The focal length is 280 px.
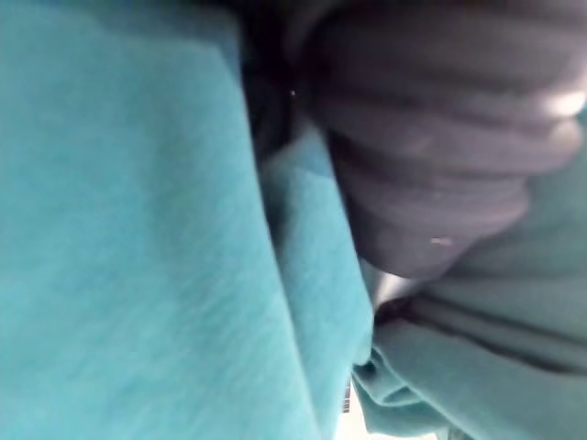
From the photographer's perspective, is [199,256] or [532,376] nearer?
[199,256]

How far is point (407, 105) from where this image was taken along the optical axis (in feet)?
0.161

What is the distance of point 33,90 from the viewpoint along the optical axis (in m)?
0.033

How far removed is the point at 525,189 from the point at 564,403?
54mm

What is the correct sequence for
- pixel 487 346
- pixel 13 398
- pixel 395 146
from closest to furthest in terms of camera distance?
pixel 13 398 → pixel 395 146 → pixel 487 346

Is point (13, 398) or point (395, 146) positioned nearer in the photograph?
point (13, 398)

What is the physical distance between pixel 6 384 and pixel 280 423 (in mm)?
34

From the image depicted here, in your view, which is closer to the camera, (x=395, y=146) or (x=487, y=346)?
(x=395, y=146)

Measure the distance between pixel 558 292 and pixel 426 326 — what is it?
0.031 meters

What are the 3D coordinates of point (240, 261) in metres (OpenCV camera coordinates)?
(-0.009, 0.005, 0.042)

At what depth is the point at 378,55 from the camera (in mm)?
47

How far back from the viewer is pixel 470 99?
45mm

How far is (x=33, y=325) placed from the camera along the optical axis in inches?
1.16

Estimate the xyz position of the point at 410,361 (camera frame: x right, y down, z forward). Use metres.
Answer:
(0.031, 0.037, 0.077)

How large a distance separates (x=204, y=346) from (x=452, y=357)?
0.067 meters

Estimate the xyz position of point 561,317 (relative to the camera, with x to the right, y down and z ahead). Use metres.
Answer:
(0.060, 0.021, 0.064)

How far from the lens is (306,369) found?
0.055m

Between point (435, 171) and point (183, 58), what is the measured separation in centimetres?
4.7

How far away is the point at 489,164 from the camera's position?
0.168ft

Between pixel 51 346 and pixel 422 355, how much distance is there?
7.9 centimetres

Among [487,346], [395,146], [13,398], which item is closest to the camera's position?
[13,398]

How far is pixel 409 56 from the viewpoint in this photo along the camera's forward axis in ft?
0.147

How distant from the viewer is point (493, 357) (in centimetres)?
7.1
